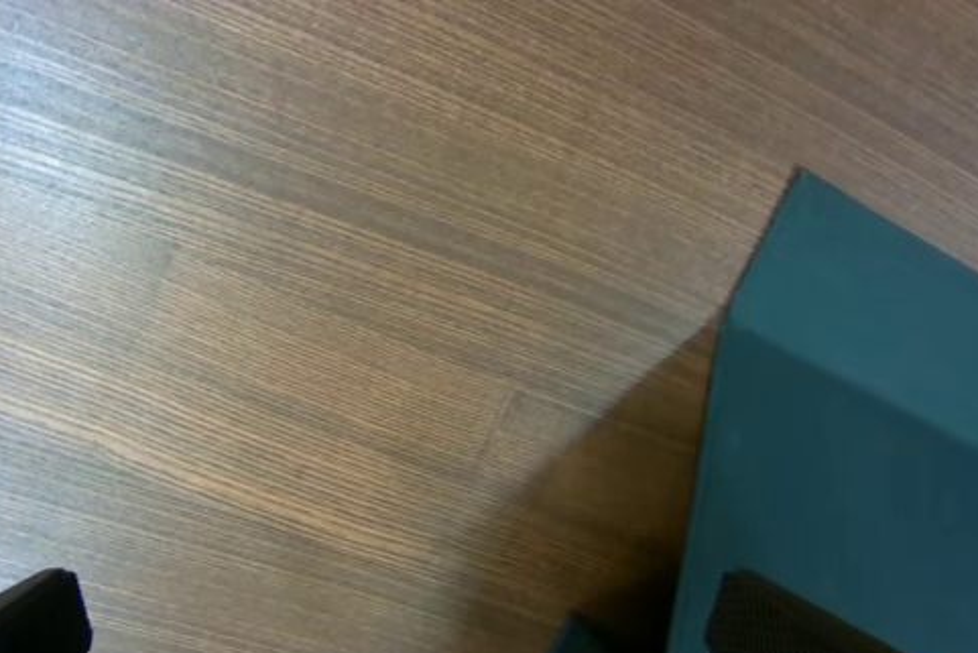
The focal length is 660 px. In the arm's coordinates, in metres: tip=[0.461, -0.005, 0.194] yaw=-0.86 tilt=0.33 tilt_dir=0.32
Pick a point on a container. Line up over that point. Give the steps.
Container: pixel (852, 448)
Where the gripper would land: (343, 376)
Gap right in the image ≈ 0.246 m
Gap up in the image ≈ -0.036 m
Image right, in the arm's axes = (cos(yaw), sin(yaw)) = (cos(-0.86), sin(-0.86)) = (0.652, -0.758)
Image up, in the arm's axes = (-sin(yaw), cos(yaw)) = (0.758, 0.652)
Move = gap right * image right + gap up * image up = 0.246 * (0.652, -0.758) + (-0.036) * (0.758, 0.652) = (0.133, -0.210) m
Goal = tip + move = (0.461, -0.005) + (0.133, -0.210) = (0.594, -0.215) m
Distance to move = sqrt(0.133^2 + (-0.210)^2) = 0.249 m
Lined up already (within 0.02 m)? 0.249 >= 0.02, so no
